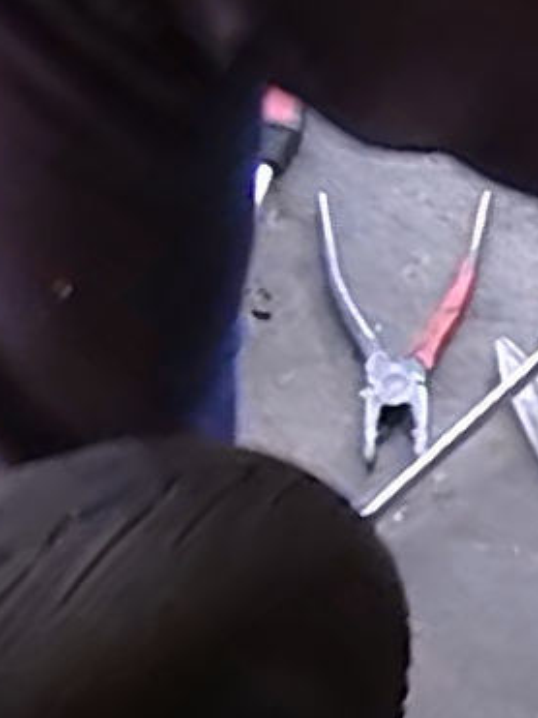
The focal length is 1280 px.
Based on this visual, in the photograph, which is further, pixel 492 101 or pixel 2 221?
pixel 2 221

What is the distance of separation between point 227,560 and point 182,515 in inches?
0.77

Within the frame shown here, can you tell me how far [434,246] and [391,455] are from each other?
0.450ft

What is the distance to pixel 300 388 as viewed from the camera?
0.679 meters

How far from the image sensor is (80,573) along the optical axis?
10.47 inches

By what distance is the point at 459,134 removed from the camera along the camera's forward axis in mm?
316

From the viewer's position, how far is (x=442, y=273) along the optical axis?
707 mm

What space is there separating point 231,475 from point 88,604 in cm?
5.8

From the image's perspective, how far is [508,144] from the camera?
0.321m

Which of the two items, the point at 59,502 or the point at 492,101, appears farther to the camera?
the point at 492,101

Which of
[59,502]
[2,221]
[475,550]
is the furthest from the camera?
[475,550]

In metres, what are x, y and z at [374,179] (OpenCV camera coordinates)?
(0.061, -0.105, 0.738)

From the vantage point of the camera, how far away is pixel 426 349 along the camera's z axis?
67.1 centimetres

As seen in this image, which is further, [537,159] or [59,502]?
[537,159]

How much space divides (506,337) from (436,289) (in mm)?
51

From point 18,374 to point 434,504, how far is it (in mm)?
297

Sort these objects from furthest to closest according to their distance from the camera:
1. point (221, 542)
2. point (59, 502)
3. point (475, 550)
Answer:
point (475, 550), point (221, 542), point (59, 502)

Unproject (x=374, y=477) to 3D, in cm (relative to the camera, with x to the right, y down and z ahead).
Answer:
(5.3, 5.9, 64.0)

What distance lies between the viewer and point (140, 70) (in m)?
0.302

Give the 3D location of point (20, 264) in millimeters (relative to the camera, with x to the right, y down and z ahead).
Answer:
(-68, -26, 358)

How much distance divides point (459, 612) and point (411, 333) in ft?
0.545

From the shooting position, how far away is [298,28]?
305mm

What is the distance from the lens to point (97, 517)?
0.898 ft
